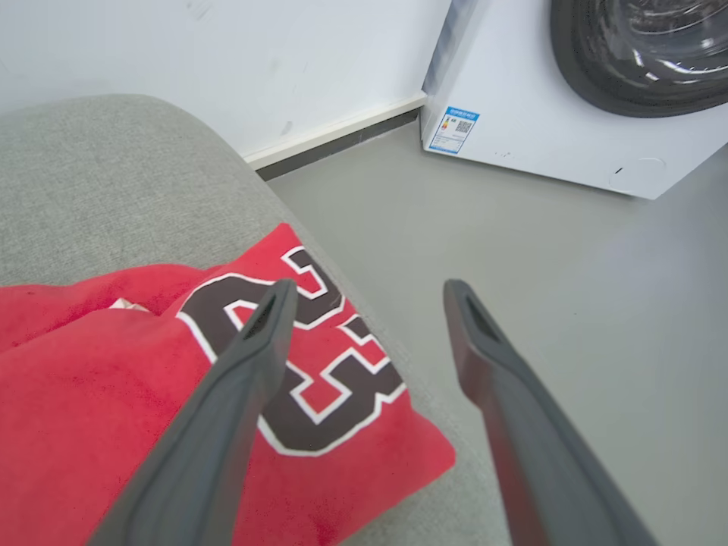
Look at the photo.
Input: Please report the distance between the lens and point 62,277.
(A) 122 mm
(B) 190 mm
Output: B
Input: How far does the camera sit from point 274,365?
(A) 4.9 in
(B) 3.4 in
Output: B
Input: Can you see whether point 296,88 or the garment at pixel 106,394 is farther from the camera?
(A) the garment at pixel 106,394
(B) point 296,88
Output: B
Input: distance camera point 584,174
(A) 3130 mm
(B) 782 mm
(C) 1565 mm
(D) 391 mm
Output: B
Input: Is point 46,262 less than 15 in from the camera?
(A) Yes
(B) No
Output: A
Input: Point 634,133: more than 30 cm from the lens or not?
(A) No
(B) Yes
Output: B
